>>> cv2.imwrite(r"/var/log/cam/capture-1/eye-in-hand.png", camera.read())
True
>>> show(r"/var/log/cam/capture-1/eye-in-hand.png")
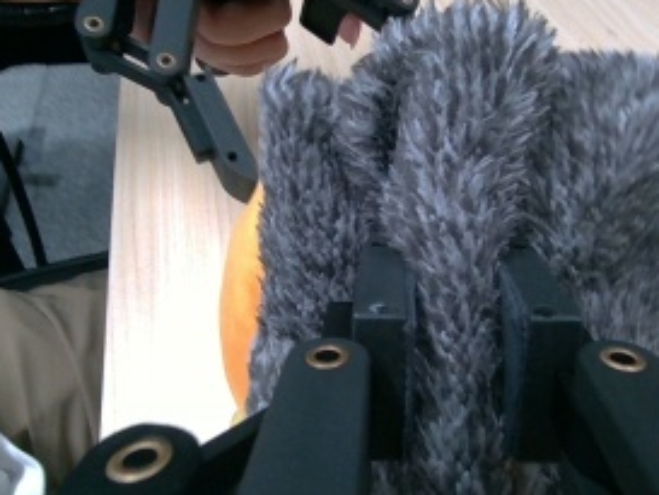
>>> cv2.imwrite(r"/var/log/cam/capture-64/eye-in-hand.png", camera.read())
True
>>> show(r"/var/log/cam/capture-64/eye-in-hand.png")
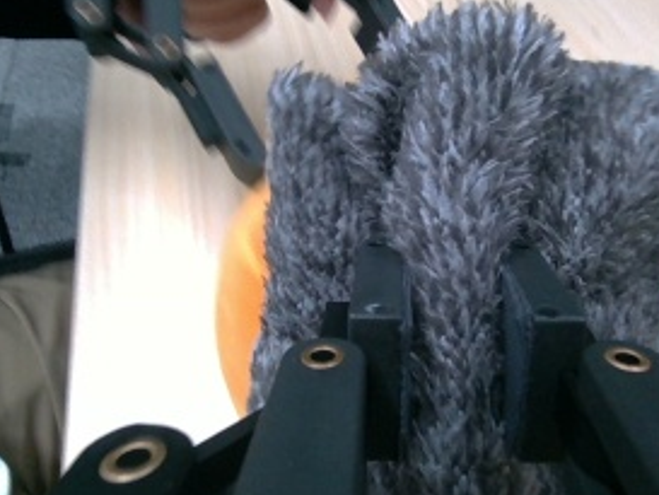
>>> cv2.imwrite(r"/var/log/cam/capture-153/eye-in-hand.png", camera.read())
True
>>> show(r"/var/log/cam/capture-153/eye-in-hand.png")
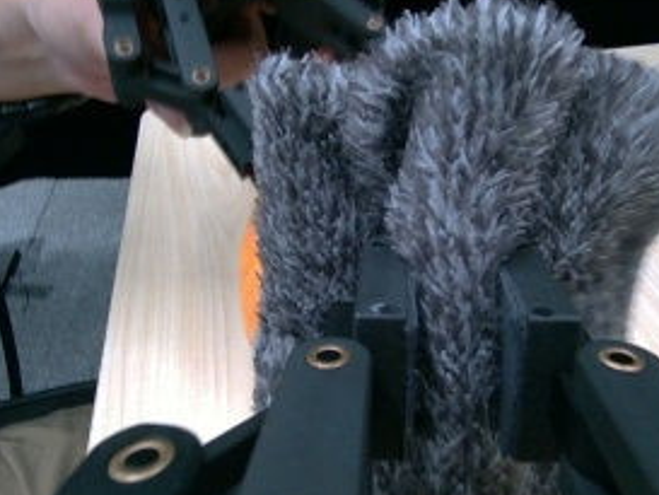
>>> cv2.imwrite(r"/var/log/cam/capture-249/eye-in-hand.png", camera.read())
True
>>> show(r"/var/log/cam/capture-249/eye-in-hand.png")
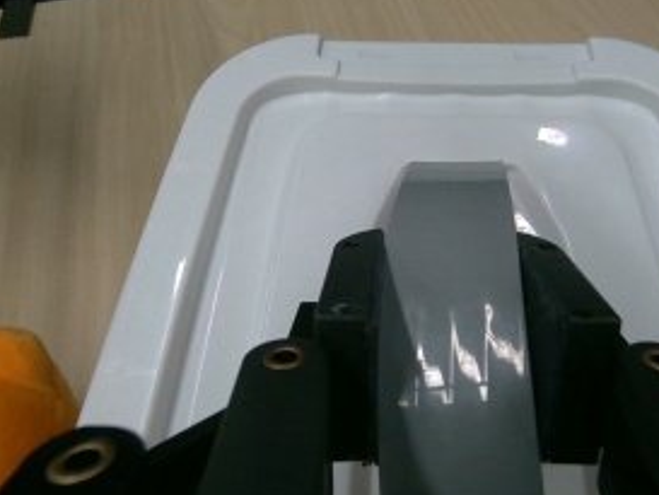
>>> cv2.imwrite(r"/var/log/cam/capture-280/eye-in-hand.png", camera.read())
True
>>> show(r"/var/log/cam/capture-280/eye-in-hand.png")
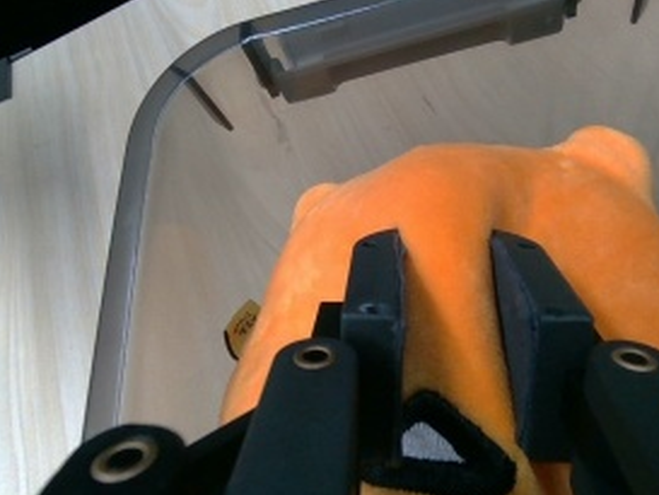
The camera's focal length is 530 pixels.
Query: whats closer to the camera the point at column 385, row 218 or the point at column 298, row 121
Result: point at column 385, row 218
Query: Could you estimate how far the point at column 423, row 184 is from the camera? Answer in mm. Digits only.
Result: 113
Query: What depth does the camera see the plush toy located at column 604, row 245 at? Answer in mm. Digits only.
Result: 102
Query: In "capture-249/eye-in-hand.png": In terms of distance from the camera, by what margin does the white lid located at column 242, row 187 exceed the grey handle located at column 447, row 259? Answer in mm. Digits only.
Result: 67
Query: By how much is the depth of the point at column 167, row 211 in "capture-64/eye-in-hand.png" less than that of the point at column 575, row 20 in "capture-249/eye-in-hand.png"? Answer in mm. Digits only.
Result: 94
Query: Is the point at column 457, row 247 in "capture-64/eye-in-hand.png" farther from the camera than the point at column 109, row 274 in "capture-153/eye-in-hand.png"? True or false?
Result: False.
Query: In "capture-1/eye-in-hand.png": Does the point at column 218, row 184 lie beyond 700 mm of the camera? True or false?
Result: False.
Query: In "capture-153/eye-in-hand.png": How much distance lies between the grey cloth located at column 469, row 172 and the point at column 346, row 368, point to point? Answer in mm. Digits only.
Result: 35
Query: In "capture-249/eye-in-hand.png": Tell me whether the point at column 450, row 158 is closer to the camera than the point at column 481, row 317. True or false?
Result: False.
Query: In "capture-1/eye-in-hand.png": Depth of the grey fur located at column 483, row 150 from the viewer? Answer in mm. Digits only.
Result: 82
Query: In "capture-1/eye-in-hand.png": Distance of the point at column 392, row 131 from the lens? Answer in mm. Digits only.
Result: 90
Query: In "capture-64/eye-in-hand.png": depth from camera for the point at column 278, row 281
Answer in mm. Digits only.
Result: 96
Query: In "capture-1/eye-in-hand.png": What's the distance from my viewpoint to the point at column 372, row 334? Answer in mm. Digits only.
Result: 73
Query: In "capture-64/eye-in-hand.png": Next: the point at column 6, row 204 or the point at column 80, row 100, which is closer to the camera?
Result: point at column 6, row 204
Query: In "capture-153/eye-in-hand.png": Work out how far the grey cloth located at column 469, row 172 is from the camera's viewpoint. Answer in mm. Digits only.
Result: 79
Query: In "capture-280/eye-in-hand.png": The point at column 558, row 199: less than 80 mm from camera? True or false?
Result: False.
